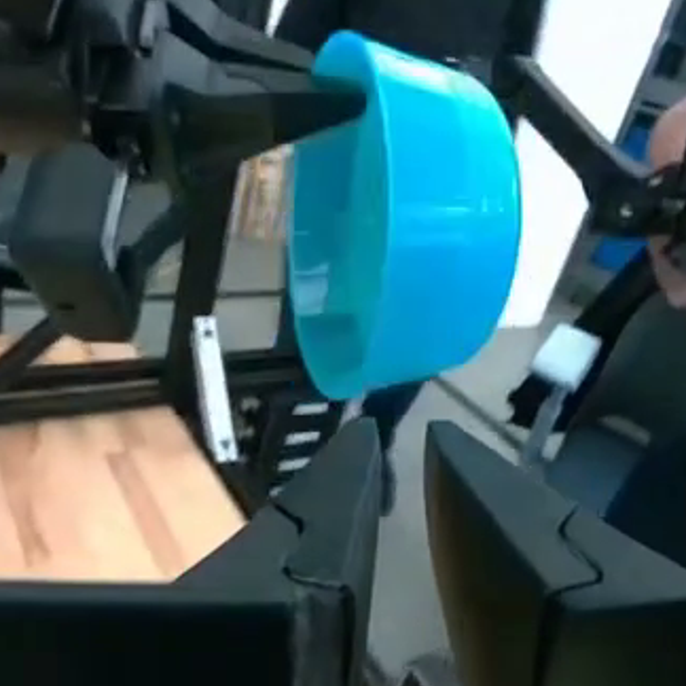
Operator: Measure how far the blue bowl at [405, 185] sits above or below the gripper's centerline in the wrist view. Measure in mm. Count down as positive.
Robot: -28
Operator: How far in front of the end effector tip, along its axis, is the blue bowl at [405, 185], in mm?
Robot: 95
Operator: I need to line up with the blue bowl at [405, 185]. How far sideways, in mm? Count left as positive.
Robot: -9
